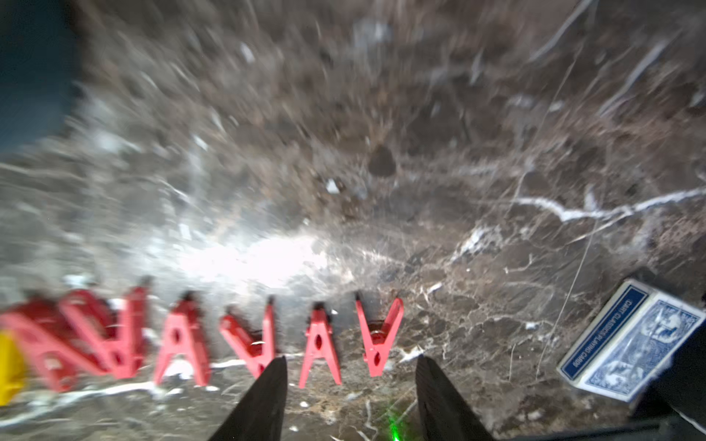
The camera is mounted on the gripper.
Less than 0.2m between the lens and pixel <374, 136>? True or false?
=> true
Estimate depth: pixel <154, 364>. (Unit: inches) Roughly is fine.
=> 6in
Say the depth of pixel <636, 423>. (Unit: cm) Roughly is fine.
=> 27cm
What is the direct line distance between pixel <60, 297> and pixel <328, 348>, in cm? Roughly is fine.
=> 15cm
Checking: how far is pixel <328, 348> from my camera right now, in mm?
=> 160mm
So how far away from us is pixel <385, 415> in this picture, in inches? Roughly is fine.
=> 8in
